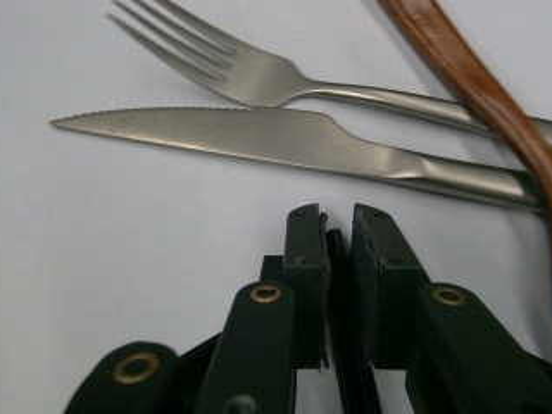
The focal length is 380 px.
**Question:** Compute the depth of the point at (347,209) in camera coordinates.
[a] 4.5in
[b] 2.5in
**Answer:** [a] 4.5in

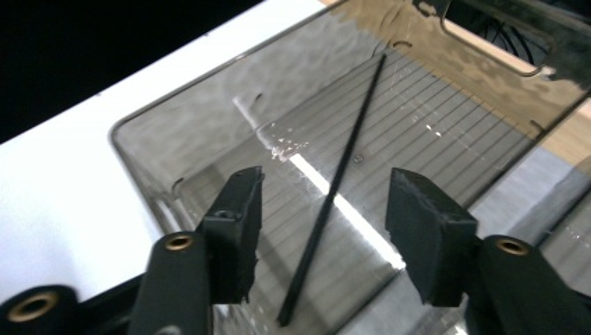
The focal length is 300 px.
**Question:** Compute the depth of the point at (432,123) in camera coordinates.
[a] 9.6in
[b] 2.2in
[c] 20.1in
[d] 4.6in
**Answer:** [a] 9.6in

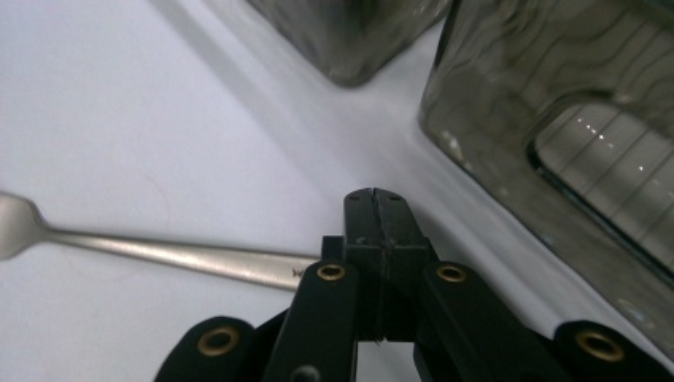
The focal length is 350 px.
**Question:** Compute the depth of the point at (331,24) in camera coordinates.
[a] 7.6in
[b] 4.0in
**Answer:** [b] 4.0in

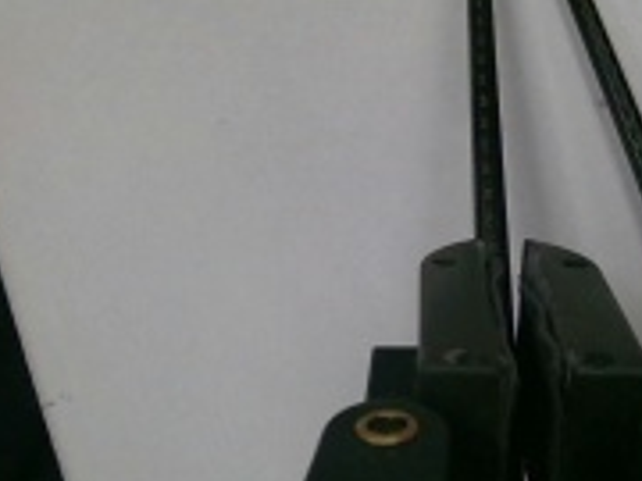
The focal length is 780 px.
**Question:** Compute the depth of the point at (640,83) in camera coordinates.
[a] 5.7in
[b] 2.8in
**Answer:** [a] 5.7in

